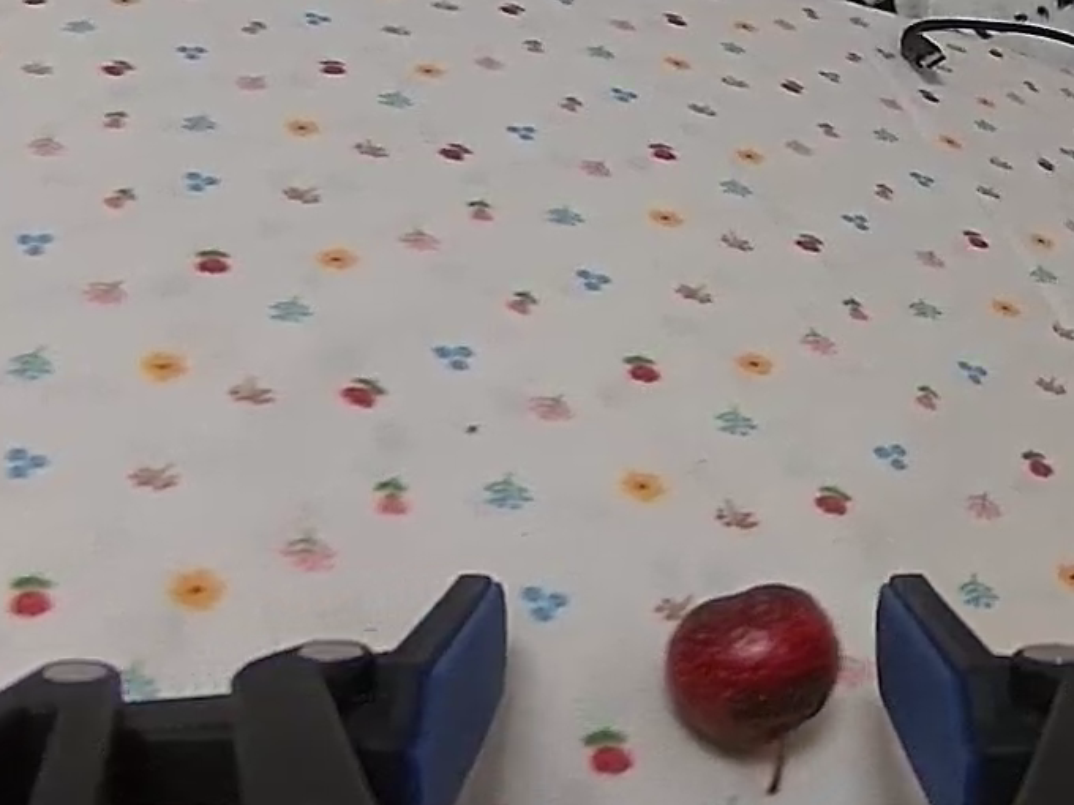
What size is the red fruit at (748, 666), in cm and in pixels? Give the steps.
True size ≈ 2.6 cm
Edges: (706, 740), (794, 587)
Size in pixels = √((794 - 706)² + (740 - 587)²) = 177 px
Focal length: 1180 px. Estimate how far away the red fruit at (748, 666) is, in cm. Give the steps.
Distance from the camera = focal length × true size / size in pixels = 1180 × 2.6 / 177 = 17.3 cm
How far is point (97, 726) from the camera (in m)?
0.084
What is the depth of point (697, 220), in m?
0.282
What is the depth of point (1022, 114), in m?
0.399
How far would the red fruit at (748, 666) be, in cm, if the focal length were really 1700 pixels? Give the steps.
Distance from the camera = focal length × true size / size in pixels = 1700 × 2.6 / 177 = 25.0 cm
